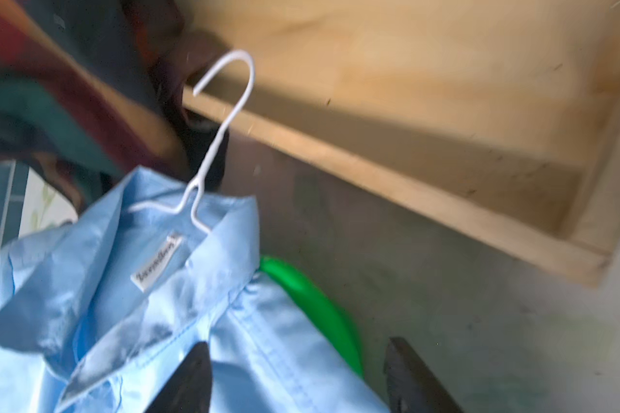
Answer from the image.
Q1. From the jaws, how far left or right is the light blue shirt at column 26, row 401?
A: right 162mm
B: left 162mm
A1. B

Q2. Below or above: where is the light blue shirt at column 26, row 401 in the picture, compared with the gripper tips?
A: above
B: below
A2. B

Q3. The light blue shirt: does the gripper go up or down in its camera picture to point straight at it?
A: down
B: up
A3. A

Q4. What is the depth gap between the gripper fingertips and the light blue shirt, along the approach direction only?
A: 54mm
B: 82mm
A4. A

